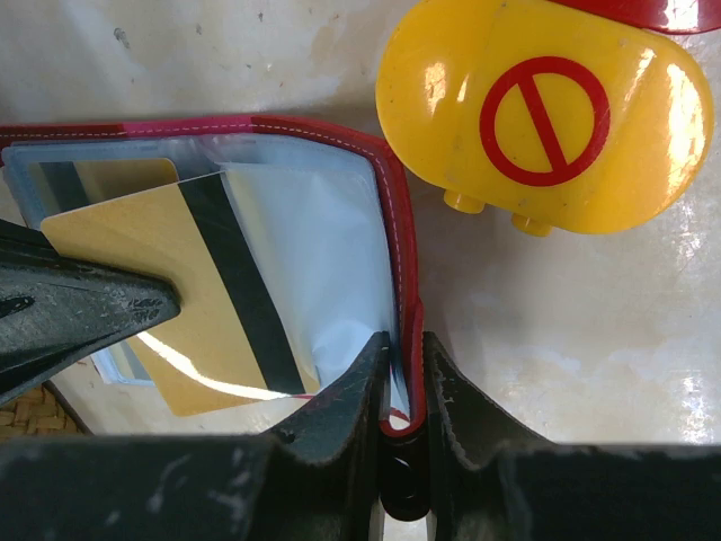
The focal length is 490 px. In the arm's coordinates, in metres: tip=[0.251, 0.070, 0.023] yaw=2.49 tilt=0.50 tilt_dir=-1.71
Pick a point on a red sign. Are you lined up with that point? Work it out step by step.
Red sign: at (546, 64)
Where the gripper would land: (416, 322)
Offset right in the picture ≈ 0.033 m
Offset up in the picture ≈ 0.079 m
Picture right, in the arm's axes = (cos(yaw), sin(yaw)) = (cos(2.49), sin(2.49)) = (-0.795, 0.606)
Picture up, in the arm's axes = (-sin(yaw), cos(yaw)) = (-0.606, -0.795)
Move = offset right · picture right + offset up · picture up = 0.033 · (-0.795, 0.606) + 0.079 · (-0.606, -0.795) = (-0.074, -0.043) m
New position = tip + move = (0.251, 0.070) + (-0.074, -0.043) = (0.177, 0.027) m
Length of the move = √((-0.074)² + (-0.043)²) = 0.086 m
Lined up (within 0.02 m)? 0.086 ≥ 0.02, so no
